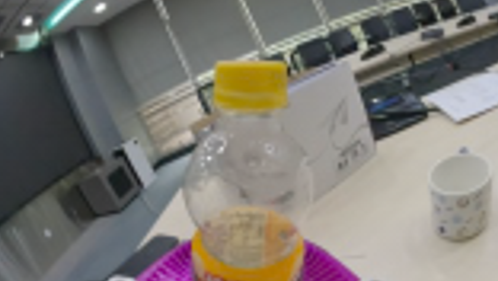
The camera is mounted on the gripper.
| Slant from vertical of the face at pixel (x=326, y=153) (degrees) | 3 |
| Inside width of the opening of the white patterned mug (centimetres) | 9 |
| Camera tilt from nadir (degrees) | 76 |
